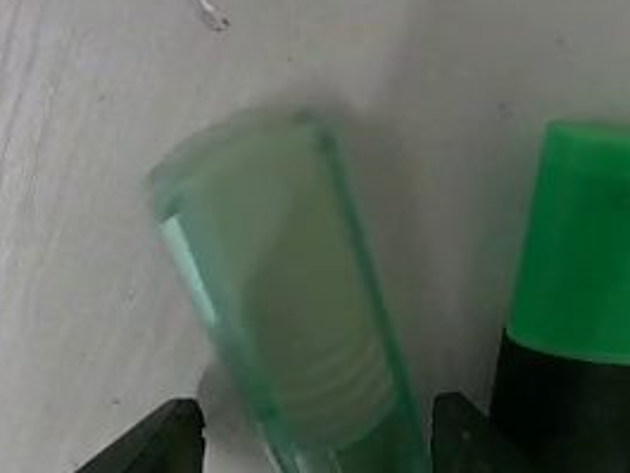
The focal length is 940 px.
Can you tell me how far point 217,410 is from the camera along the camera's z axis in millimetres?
153

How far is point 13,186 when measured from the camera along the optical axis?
145mm

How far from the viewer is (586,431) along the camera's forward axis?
13.4 cm

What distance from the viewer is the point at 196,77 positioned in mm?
140

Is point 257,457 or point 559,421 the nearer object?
point 559,421

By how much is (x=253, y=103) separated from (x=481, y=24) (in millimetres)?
35

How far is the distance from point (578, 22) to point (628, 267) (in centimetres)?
3.6

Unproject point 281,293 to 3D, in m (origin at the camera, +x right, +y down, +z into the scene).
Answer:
(-0.005, 0.008, 0.136)

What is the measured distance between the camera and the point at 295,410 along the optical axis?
0.456 feet

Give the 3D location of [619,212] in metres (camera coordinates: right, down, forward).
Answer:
(0.042, -0.003, 0.127)

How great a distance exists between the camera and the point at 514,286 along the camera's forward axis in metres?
0.139

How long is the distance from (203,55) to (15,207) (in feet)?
0.122

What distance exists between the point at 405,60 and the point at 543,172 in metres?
0.026

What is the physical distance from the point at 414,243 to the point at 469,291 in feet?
0.038

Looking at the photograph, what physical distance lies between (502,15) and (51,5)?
0.065 metres

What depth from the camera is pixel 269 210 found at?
13.5 centimetres

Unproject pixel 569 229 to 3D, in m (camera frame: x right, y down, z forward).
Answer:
(0.035, -0.001, 0.128)

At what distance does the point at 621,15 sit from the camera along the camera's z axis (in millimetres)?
136

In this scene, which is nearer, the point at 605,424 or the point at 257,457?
the point at 605,424

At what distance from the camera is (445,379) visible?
150mm
